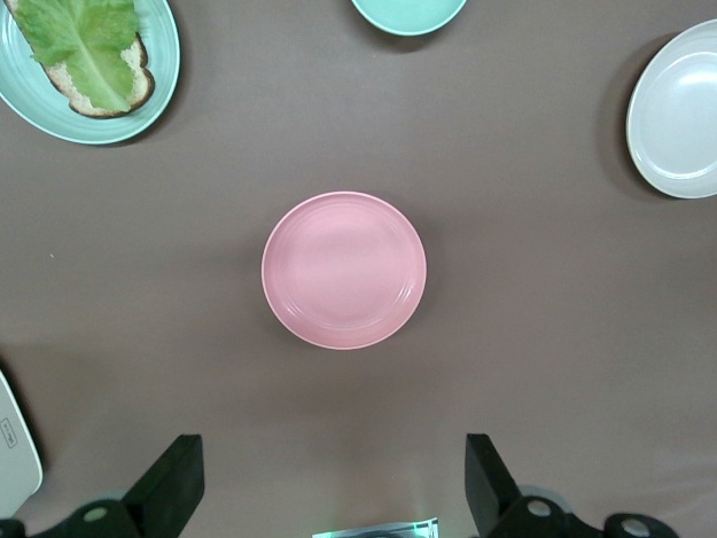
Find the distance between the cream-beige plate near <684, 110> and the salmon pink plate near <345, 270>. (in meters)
Roughly 0.446 m

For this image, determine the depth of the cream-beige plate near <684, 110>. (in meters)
Roughly 0.521 m

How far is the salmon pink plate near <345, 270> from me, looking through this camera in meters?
Roughly 0.556 m

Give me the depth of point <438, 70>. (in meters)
Roughly 0.502 m

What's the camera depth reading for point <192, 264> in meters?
Roughly 0.544 m

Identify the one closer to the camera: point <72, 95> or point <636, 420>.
Point <72, 95>

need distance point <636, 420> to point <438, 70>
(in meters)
Roughly 0.570 m

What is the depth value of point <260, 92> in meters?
Roughly 0.497 m

